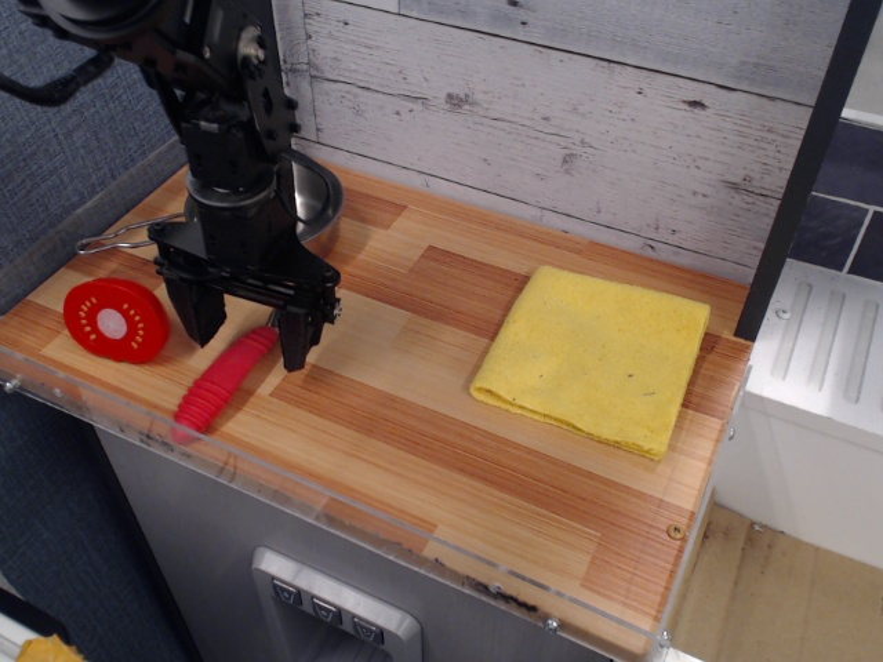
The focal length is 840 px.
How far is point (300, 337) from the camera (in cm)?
42.1
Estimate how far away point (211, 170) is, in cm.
36.8
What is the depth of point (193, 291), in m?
0.432
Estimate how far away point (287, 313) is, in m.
0.412
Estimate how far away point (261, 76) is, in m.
0.339
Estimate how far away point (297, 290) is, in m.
0.414
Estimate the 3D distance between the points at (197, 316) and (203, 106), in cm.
12.5
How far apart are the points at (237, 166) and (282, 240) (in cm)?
6.6
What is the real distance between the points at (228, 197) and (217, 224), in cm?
2.3
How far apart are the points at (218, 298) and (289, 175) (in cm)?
9.1
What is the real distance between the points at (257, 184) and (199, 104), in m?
0.042
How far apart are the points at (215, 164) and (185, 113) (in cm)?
2.4
